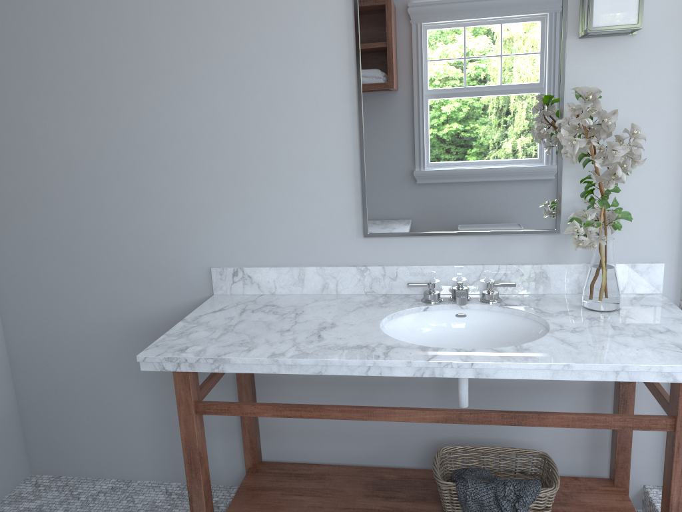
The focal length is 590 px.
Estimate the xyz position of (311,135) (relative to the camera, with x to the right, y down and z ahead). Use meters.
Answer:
(-0.11, -0.44, 2.16)

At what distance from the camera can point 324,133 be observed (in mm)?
2150

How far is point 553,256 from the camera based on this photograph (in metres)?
2.11

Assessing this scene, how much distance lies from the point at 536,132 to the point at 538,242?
1.27ft

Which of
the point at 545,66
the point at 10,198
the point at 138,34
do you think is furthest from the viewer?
the point at 10,198

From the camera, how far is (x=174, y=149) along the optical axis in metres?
2.26

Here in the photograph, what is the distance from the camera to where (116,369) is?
253cm

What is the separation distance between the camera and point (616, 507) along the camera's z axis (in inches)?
80.9

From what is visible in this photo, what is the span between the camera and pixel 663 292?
2.08 metres

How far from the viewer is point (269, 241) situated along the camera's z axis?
89.8 inches

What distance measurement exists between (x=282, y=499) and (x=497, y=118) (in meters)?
1.58

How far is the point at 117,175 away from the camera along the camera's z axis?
2.32 metres

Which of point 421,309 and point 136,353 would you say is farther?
point 136,353

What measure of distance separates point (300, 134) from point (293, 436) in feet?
4.05

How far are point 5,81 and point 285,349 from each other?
1599 mm

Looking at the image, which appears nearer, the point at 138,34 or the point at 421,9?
the point at 421,9

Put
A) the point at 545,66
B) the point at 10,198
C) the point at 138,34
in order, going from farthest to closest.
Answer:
the point at 10,198
the point at 138,34
the point at 545,66

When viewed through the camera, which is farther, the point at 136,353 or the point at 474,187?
the point at 136,353

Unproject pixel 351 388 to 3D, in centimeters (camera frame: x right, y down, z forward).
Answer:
(4, 53, 237)

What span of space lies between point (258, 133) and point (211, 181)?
27 cm

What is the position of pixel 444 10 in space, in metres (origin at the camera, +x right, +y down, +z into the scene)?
(0.34, -0.82, 1.96)

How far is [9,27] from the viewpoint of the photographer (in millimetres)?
2256

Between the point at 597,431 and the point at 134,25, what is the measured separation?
230 cm
